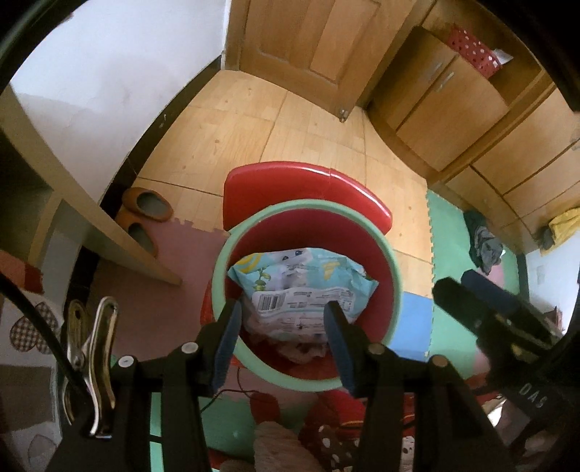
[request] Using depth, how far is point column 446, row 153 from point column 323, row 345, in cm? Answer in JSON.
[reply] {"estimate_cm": 115.5}
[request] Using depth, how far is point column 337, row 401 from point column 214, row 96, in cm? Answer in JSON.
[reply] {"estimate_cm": 144.0}
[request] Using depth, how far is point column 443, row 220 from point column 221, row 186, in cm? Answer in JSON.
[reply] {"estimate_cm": 119.0}
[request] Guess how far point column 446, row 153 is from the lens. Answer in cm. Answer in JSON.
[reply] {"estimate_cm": 85.3}
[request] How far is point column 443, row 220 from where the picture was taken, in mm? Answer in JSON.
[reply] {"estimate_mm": 1030}
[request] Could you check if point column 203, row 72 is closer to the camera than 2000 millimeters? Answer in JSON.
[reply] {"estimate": true}
